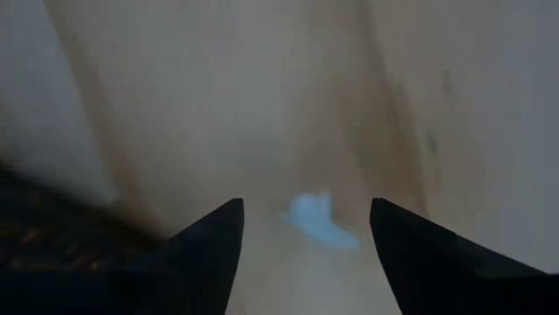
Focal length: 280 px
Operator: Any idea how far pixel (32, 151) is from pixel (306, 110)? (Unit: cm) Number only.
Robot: 13.6
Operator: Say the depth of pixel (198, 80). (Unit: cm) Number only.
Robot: 12.1
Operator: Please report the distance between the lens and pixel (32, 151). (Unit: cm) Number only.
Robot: 14.0
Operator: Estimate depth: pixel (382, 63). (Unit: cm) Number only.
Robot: 11.0
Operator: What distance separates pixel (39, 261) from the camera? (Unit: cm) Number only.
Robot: 10.6
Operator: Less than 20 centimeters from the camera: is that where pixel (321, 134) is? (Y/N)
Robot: Y
